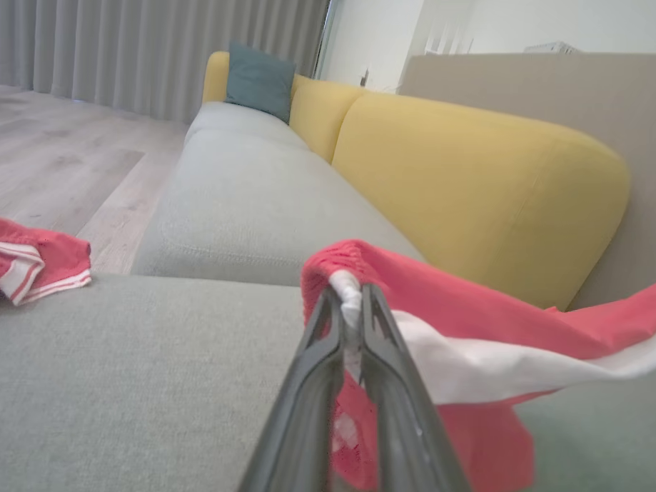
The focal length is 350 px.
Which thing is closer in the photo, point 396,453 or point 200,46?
point 396,453

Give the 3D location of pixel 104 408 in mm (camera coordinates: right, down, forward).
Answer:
(-143, 104, 222)

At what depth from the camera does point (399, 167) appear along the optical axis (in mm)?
1022

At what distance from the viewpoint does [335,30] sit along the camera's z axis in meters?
2.988

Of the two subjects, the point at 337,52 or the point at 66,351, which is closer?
the point at 66,351

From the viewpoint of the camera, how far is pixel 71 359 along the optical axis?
25.3cm

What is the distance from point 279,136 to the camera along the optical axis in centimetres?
169.1

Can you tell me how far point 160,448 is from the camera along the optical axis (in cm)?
20.6

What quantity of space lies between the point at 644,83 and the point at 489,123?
1.116 ft

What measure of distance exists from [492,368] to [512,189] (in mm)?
613

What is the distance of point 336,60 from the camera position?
2.830 metres

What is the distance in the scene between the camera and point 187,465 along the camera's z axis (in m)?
0.201

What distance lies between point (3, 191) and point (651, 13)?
2188 millimetres

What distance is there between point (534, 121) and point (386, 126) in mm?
532

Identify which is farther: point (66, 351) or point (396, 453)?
point (66, 351)

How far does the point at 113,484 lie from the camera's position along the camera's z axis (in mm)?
183

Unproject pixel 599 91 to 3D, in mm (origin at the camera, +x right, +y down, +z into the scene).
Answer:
(651, -372, 794)

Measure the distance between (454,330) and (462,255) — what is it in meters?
0.636

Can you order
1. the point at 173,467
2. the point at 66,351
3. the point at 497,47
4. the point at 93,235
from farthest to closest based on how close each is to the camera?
the point at 497,47 > the point at 93,235 > the point at 66,351 > the point at 173,467

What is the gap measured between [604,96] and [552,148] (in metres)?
0.352

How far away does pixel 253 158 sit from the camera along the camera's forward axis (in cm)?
105.9

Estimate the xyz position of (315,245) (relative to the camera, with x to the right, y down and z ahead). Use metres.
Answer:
(-0.022, -0.001, 0.629)

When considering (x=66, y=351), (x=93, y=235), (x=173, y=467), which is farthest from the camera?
(x=93, y=235)
